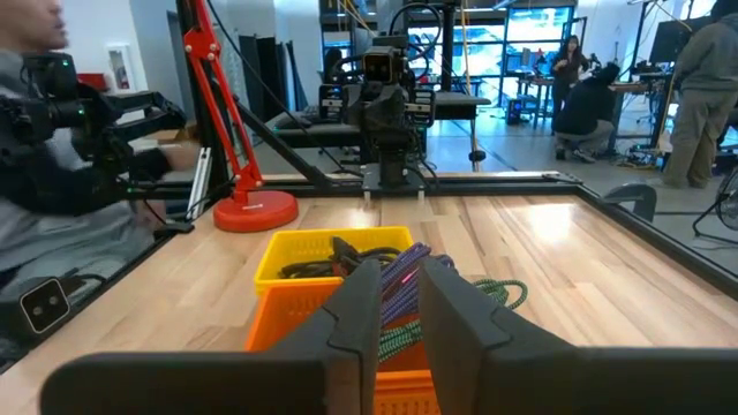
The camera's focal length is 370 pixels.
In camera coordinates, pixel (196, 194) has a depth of 69.0 cm.
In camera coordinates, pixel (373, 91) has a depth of 57.4 cm.
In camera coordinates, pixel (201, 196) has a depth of 69.3 cm.
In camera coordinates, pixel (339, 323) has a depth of 6.6 cm.
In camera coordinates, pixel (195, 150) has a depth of 79.3 cm.
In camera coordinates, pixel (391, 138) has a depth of 71.2 cm.
